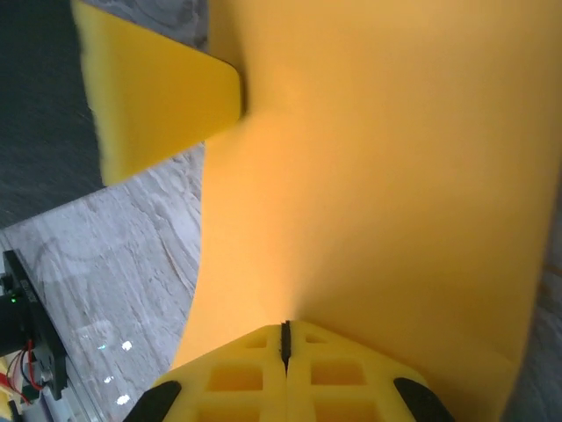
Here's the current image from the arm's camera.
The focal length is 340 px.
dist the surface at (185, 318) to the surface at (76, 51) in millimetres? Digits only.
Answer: 107
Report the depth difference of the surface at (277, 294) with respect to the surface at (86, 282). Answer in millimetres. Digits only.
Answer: -131
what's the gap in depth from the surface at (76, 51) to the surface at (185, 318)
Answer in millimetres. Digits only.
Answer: 77
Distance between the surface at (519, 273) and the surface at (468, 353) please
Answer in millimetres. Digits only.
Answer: 19
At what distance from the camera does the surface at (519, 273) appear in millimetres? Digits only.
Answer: 57
